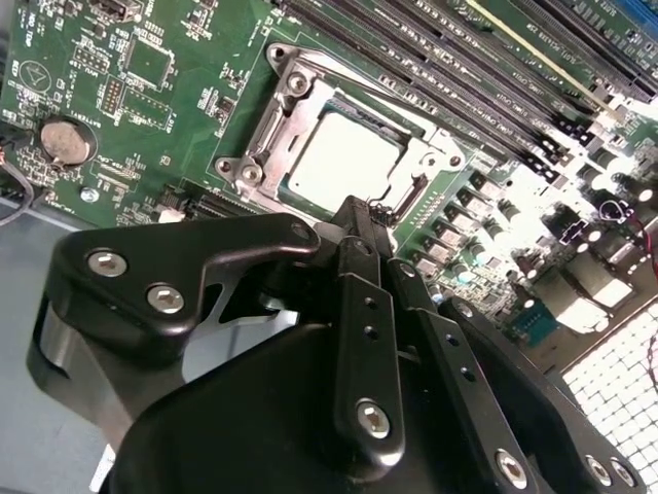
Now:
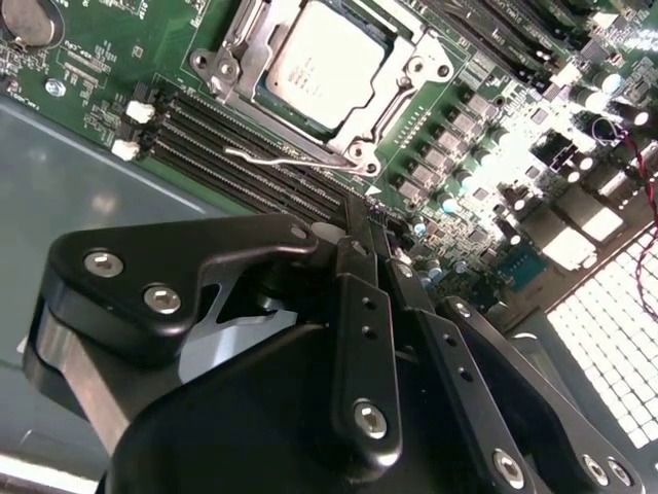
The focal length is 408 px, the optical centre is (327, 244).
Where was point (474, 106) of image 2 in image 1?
[485, 192]
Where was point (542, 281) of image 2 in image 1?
[556, 340]
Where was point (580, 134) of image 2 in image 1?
[587, 206]
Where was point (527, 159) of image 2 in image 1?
[538, 230]
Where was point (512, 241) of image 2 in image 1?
[526, 305]
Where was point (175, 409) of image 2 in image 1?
on the gripper
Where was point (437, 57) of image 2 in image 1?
[448, 150]
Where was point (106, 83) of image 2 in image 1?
[136, 188]
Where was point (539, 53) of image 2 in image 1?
[545, 142]
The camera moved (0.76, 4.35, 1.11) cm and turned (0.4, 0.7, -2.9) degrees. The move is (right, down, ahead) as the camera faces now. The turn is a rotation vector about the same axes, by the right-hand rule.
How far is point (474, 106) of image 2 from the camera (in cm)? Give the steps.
In image 1: (485, 192)
Lens distortion: small
With the camera's turn undone = (485, 192) rotated by (-0.4, -0.7, 2.9) degrees = (482, 203)
Disparity in y = 203 - 106 = 97 px
Pixels from centre = 203 - 244 = -41 px
Depth = (focal length * move down - pixels from centre * move ahead) / disparity = (408 * 4.35 - (-41) * 1.11) / 97 = (1774.8 - (-45.51)) / 97 = 1820.31 / 97 = 18.8 cm
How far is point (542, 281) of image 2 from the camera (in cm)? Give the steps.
In image 1: (556, 340)
Lens distortion: small
With the camera's turn undone = (556, 340) rotated by (-0.4, -0.7, 2.9) degrees = (545, 354)
Disparity in y = 354 - 281 = 73 px
Pixels from centre = 354 - 244 = 110 px
Depth = (focal length * move down - pixels from centre * move ahead) / disparity = (408 * 4.35 - 110 * 1.11) / 73 = (1774.8 - 122.1) / 73 = 1652.7 / 73 = 22.6 cm
